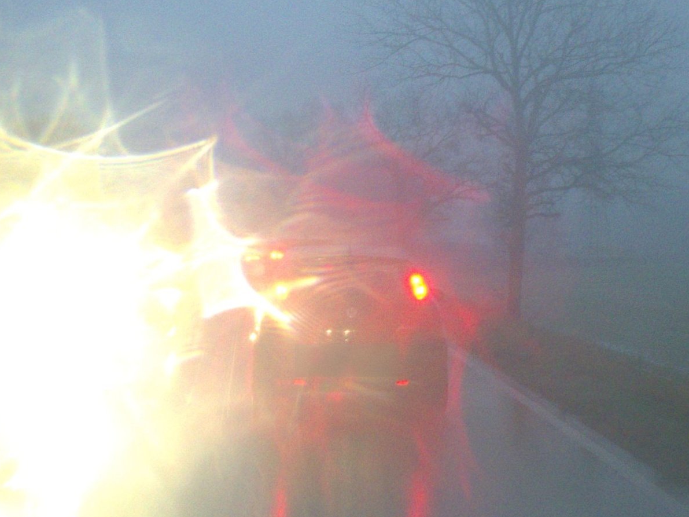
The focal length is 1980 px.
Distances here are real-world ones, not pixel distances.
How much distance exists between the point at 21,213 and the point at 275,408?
34.5 feet

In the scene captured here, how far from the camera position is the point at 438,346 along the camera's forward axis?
52.2 ft

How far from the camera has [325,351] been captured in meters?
15.8

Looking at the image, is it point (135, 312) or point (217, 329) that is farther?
point (135, 312)

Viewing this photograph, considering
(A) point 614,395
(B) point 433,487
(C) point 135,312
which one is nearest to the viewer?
(B) point 433,487

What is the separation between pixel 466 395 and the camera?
15.8m

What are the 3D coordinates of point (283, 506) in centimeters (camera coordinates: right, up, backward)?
(-49, -197, -1590)

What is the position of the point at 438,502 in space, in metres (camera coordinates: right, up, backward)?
(0.75, -1.93, -15.80)

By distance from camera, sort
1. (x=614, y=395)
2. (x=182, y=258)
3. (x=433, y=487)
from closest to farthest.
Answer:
(x=433, y=487), (x=614, y=395), (x=182, y=258)

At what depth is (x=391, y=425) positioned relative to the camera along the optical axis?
1586 centimetres

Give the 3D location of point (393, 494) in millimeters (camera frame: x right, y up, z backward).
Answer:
(393, -1865, -15816)

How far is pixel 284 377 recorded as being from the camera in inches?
623

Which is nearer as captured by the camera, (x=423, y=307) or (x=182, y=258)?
(x=423, y=307)

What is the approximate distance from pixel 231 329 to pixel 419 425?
1.69 meters

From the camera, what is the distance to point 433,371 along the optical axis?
52.3 feet

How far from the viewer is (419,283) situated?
52.3 ft

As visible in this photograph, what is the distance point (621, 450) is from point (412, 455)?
1.85m

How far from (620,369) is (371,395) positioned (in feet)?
23.4

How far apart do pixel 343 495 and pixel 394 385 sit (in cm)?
97

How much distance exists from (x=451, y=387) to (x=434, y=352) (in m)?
0.31

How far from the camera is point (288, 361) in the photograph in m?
15.9

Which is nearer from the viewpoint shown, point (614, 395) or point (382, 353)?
point (382, 353)

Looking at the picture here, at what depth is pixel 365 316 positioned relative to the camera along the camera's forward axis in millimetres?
15912
